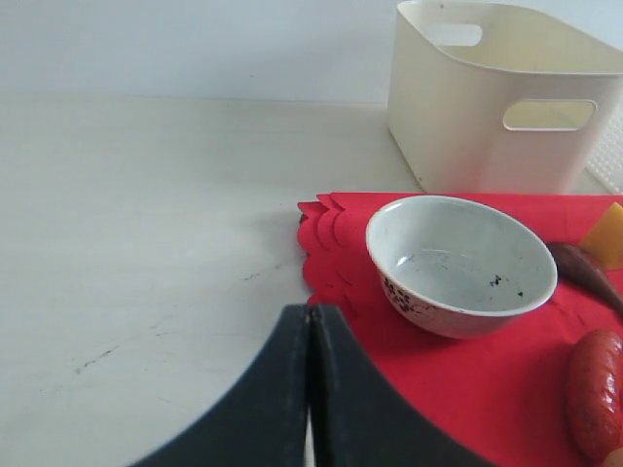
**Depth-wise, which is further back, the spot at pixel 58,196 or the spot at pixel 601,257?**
spot at pixel 58,196

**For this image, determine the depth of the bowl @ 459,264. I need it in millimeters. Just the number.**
372

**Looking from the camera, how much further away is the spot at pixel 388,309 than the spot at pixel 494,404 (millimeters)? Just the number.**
53

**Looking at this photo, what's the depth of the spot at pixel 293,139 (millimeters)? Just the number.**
576

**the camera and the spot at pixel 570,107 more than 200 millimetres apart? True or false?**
True

